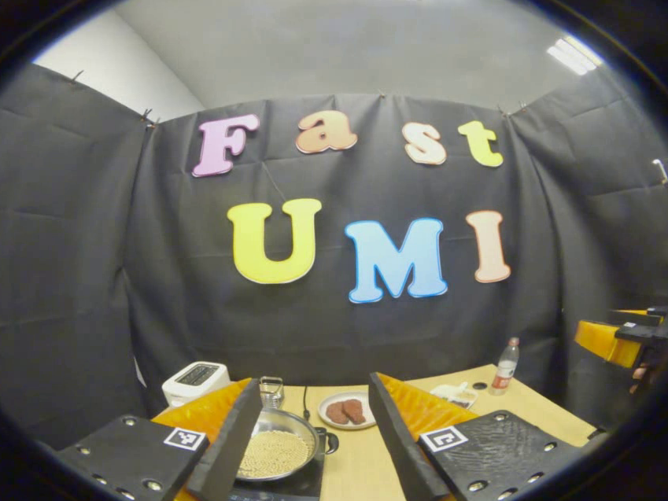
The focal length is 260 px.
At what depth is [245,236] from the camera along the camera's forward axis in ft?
2.386

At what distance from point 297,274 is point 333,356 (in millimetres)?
315

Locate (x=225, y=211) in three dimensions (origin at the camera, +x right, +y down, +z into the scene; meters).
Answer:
(-0.339, -0.140, 0.731)

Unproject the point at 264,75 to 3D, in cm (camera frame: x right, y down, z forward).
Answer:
(-61.5, -192.2, 178.3)

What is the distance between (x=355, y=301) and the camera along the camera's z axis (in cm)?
72.0

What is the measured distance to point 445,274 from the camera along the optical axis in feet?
2.343

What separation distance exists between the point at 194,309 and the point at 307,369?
0.430 metres

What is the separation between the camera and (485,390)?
1.791 ft

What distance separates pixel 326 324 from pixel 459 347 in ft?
1.488

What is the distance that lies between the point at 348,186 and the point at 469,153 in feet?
1.488

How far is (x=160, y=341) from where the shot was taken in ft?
2.305

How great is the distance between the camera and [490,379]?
59.5cm

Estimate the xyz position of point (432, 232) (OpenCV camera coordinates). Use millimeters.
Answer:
(299, -63, 720)

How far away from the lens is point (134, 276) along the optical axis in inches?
27.91

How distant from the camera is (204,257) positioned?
0.722 meters

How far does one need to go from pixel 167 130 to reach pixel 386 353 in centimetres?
124.5

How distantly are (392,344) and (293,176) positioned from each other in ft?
2.177

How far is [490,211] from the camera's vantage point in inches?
27.78
